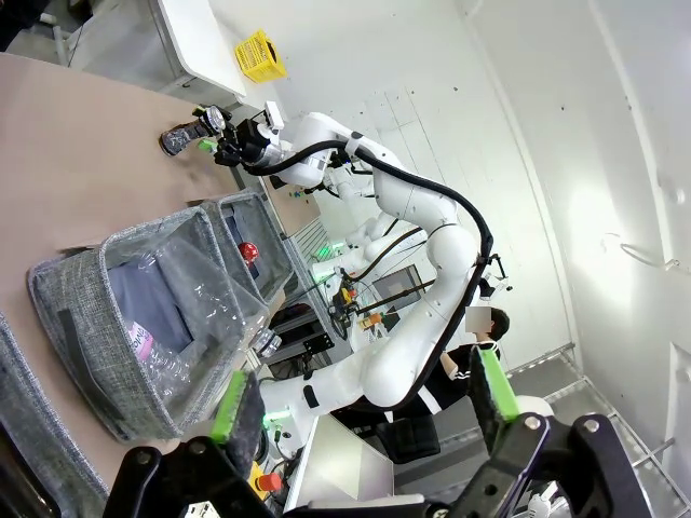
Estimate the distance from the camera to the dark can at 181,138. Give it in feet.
2.3 ft
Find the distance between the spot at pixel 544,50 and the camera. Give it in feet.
6.8 ft
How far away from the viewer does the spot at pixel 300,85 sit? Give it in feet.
10.5 ft
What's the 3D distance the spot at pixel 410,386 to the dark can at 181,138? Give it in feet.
2.3 ft
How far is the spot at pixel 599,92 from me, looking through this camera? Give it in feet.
5.8 ft
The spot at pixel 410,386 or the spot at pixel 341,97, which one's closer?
the spot at pixel 410,386
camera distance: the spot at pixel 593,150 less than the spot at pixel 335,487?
no
